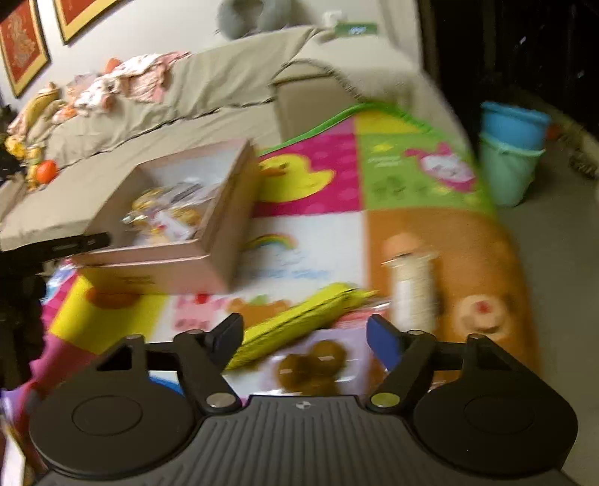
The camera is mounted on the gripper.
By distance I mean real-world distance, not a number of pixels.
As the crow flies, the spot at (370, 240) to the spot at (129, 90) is 131.8 centimeters.
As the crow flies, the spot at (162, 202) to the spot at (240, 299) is 16.4 centimeters.
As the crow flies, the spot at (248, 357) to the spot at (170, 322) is 10.3 centimeters.
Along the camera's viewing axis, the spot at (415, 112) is 38.9 centimeters out.
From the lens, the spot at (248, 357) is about 19.3 centimeters away.
